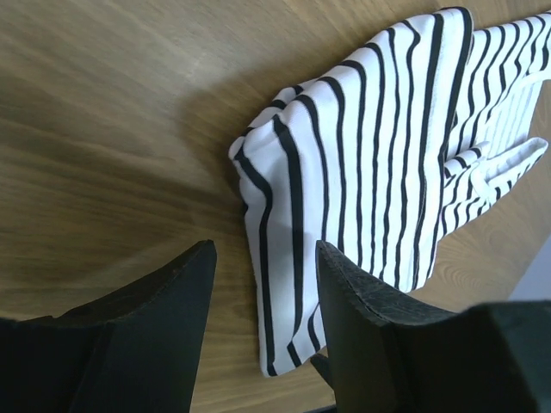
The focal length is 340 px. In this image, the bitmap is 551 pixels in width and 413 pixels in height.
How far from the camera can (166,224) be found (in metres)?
0.151

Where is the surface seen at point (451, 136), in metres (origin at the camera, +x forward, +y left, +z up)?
(0.259, -0.134, 0.058)

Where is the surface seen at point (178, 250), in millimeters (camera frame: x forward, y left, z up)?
(161, 47, -19)

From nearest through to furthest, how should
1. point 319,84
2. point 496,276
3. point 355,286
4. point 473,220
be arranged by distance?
1. point 355,286
2. point 319,84
3. point 473,220
4. point 496,276

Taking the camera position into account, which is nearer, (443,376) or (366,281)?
(443,376)

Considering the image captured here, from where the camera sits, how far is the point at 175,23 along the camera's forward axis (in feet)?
0.391

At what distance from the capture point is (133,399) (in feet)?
0.231

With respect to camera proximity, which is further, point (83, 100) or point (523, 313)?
point (83, 100)

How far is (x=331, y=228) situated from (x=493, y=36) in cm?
18.1

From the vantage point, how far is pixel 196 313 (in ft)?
0.371

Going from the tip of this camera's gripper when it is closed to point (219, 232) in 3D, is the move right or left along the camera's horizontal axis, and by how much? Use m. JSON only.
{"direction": "left", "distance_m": 0.024}

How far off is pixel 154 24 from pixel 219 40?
0.083 feet

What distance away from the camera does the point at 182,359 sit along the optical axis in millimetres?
97

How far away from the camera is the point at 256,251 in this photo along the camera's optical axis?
0.176 metres

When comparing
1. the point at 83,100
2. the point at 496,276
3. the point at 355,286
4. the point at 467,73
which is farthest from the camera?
the point at 496,276

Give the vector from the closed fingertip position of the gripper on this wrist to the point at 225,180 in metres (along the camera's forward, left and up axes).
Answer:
(0.011, 0.019, 0.031)

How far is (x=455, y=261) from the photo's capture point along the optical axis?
40.4cm

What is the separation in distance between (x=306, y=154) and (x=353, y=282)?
0.063 m

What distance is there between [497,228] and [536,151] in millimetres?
127

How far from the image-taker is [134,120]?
0.410 ft

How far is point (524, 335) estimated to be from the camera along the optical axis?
32mm

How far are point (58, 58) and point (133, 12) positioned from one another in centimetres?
2.8

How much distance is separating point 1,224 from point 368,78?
0.517ft

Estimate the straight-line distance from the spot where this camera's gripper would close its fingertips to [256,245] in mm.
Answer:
24

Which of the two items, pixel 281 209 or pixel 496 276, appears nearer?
pixel 281 209

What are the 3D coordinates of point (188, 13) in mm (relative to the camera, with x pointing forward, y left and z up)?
(120, 32, 71)

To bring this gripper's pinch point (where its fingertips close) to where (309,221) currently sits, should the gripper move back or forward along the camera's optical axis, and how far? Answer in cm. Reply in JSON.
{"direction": "forward", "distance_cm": 1.9}
